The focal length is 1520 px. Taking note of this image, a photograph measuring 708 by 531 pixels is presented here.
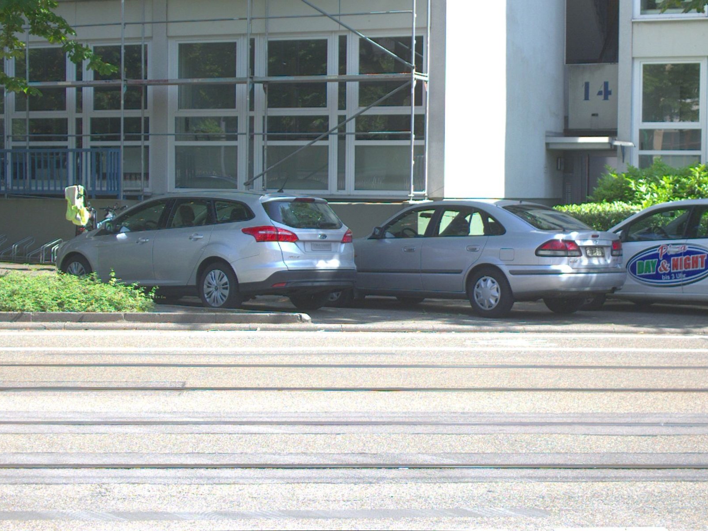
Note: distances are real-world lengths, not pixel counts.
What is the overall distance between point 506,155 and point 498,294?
10.9 m

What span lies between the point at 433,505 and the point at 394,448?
1443 mm

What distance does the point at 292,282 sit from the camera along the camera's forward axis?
1761 centimetres

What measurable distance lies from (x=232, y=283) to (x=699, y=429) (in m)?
9.03

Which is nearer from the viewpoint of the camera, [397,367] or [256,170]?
[397,367]

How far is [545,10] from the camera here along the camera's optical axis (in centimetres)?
3088

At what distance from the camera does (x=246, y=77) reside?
3068 centimetres

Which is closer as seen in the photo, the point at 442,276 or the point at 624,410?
the point at 624,410

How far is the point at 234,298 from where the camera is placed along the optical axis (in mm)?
17990

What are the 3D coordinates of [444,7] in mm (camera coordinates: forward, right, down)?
(26169, 1566, -4415)

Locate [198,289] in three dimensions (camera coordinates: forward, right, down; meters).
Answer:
(18.58, -1.92, 0.29)

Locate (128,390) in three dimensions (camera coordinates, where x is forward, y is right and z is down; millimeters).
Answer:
(11244, -1672, 920)

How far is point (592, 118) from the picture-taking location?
3323cm

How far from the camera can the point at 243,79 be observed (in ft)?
88.4

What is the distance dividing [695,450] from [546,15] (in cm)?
2276

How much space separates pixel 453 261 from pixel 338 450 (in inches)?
397

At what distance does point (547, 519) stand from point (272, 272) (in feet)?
35.3

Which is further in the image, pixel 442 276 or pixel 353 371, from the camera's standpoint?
pixel 442 276

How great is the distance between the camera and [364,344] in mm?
14951

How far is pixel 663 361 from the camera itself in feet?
44.4

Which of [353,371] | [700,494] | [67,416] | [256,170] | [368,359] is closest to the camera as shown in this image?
[700,494]

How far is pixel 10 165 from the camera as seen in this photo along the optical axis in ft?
98.3

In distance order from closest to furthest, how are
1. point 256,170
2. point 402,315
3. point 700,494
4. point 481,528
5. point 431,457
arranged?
point 481,528
point 700,494
point 431,457
point 402,315
point 256,170
